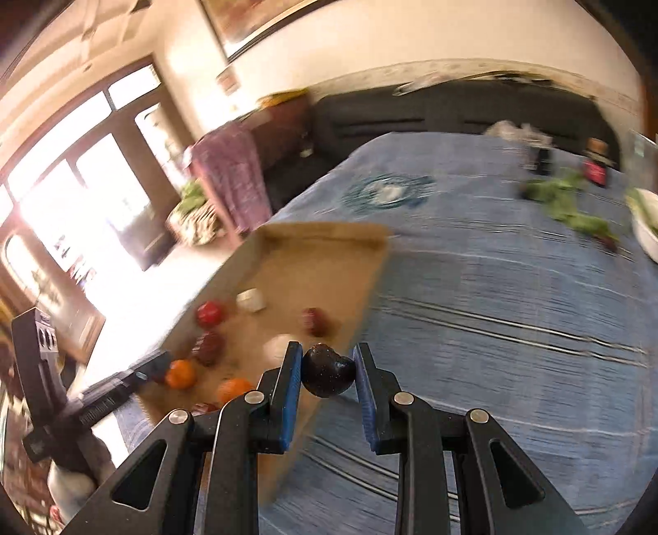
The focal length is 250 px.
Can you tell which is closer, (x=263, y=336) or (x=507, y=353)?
(x=507, y=353)

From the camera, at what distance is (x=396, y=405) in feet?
0.234

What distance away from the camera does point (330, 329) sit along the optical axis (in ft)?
0.798

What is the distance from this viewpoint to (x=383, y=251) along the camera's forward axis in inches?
9.73

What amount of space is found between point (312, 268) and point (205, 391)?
0.634 feet

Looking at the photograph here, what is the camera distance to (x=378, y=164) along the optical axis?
0.485 m

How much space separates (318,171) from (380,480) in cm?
157.8

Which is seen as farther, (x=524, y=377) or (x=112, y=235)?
(x=112, y=235)

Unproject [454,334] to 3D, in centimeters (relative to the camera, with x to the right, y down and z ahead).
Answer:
(11.3, 4.4, 19.8)

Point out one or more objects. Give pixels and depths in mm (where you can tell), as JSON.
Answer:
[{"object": "tablecloth", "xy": [514, 296], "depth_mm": 195}, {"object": "white bowl", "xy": [646, 231]}]

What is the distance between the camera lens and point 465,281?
229 millimetres

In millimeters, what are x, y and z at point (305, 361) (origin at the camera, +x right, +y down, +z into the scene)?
(-9, 36, 114)

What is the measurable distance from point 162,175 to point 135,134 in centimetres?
71.2

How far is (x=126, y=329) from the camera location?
1790mm

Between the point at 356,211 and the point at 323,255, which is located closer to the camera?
the point at 323,255

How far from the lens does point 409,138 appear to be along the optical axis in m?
0.535

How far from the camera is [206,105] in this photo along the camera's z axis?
7.044 ft

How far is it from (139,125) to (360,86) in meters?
2.730
